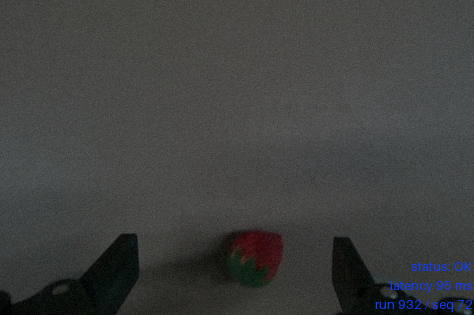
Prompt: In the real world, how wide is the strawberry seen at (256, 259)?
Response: 0.030 meters

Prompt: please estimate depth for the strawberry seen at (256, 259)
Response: 0.183 meters

